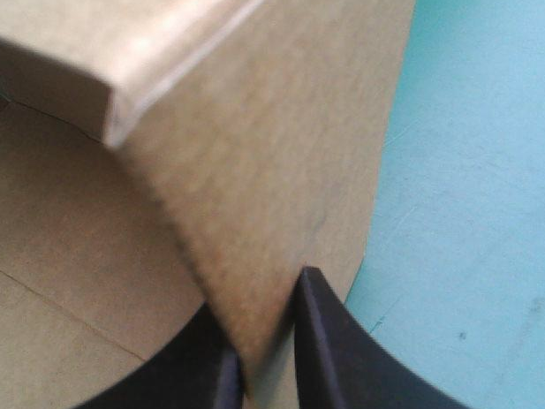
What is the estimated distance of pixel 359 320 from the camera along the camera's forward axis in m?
0.218

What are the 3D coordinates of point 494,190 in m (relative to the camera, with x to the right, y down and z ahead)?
(0.119, -0.008, 0.237)

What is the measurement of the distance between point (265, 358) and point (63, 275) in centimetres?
16.4

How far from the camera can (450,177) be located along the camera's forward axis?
0.800 feet

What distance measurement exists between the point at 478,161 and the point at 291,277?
0.185 metres

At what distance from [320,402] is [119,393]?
3.1cm

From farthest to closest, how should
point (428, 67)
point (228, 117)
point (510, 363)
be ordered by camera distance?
1. point (428, 67)
2. point (510, 363)
3. point (228, 117)

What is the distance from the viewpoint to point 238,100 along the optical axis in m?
0.061

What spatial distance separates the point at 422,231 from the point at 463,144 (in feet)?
0.199

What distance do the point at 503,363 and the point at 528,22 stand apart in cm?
21.4

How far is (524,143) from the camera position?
0.246 metres

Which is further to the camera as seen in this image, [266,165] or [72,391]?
[72,391]

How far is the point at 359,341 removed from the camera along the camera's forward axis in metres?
0.084

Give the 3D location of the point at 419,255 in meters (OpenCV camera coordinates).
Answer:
(0.075, 0.026, 0.227)

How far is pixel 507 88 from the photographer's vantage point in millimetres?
263

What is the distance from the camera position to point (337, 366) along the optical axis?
0.244 ft

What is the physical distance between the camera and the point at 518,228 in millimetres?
226

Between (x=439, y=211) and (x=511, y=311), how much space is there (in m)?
0.058

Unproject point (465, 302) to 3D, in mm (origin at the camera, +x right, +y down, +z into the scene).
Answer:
(92, 47, 214)

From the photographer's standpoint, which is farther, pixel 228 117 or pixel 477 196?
pixel 477 196

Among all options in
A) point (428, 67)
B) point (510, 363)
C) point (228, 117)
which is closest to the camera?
point (228, 117)

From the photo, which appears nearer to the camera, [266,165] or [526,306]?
[266,165]

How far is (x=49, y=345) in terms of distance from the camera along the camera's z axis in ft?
0.726
